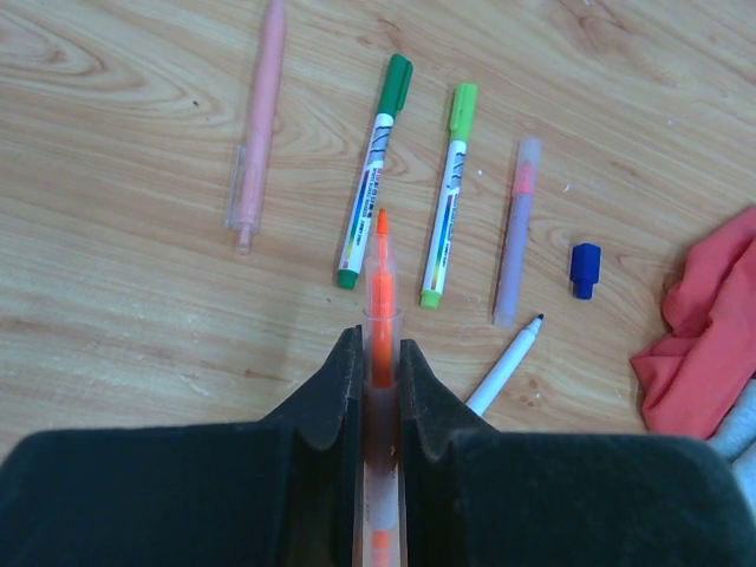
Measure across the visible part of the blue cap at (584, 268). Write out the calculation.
Real size ≈ 3.4 cm
Opposite edges: (582, 299), (587, 244)
Apparent size = √((587 − 582)² + (299 − 244)²) = 55 px
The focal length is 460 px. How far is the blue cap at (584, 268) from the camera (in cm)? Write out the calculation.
Depth = focal length × real size ÷ apparent size = 460 × 3.4 ÷ 55 = 28.4 cm
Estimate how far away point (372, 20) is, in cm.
27.4
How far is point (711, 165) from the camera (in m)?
0.35
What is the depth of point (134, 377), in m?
0.19
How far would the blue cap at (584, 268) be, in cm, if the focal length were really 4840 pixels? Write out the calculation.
Depth = focal length × real size ÷ apparent size = 4840 × 3.4 ÷ 55 = 299.2 cm
